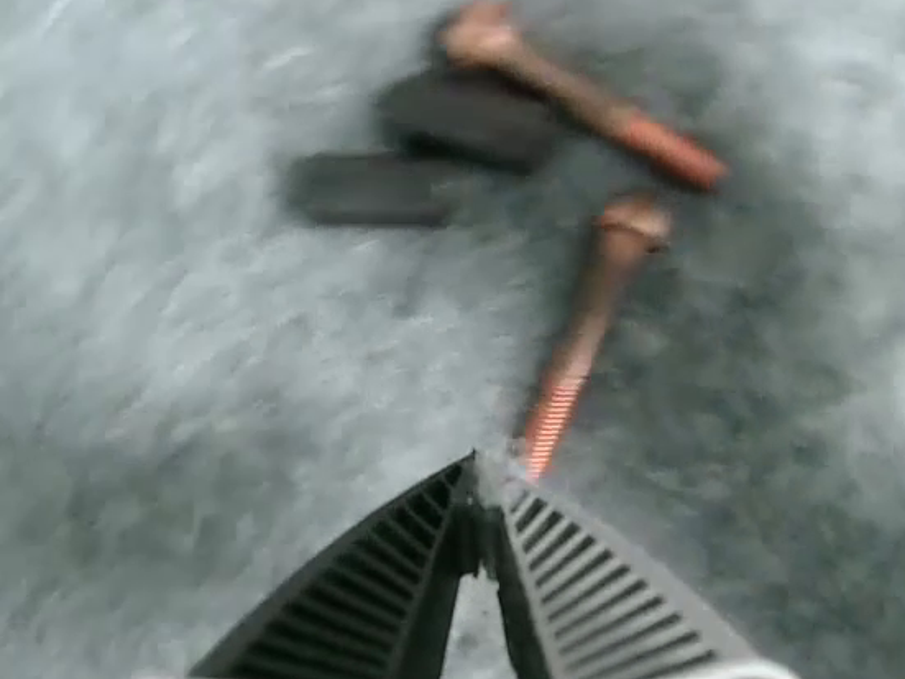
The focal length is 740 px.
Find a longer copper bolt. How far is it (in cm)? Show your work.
Location: (480, 38)
Edges: (453, 20), (689, 139)
Size in the image = √((689 − 453)² + (139 − 20)²) = 264 px
True size ≈ 6.4 cm
Distance = focal length × true size / size in the image = 740 × 6.4 / 264 = 17.9 cm
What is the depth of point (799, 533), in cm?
18.9
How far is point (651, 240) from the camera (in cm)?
18.4
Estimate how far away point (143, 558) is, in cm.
19.8
